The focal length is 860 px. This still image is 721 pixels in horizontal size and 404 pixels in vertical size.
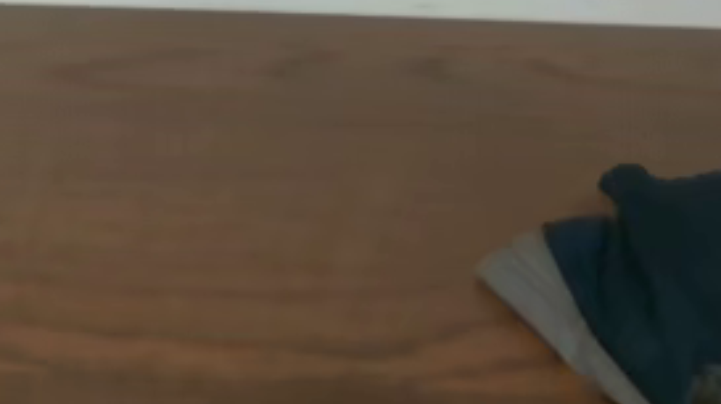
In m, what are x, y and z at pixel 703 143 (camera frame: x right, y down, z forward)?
(0.190, -0.034, 0.505)

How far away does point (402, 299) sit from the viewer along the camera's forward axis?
378 millimetres

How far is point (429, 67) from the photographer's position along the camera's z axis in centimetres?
56.1

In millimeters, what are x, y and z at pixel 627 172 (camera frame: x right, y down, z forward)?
(124, -15, 423)

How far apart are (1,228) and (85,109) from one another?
0.388 feet

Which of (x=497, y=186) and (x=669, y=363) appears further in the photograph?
(x=497, y=186)

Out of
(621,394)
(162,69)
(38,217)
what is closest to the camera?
(621,394)

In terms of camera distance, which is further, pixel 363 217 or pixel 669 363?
pixel 363 217

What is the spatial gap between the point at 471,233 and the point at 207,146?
150 mm

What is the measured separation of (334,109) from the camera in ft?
1.672

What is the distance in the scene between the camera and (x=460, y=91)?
540 mm

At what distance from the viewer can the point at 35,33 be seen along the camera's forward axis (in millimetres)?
569

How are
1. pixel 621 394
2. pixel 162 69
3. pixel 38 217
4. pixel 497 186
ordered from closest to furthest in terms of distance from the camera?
pixel 621 394 < pixel 38 217 < pixel 497 186 < pixel 162 69

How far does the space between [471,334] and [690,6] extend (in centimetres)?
37.5

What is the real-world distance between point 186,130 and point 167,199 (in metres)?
0.069

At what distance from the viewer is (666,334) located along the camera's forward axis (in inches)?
13.97

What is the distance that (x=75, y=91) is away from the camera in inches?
19.93

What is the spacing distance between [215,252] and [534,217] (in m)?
0.157

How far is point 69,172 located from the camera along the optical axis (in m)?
0.434

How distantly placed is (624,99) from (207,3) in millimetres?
287

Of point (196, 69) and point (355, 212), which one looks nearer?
point (355, 212)

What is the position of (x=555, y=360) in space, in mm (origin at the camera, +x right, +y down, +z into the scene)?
(75, 62, 357)

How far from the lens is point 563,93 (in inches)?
21.49
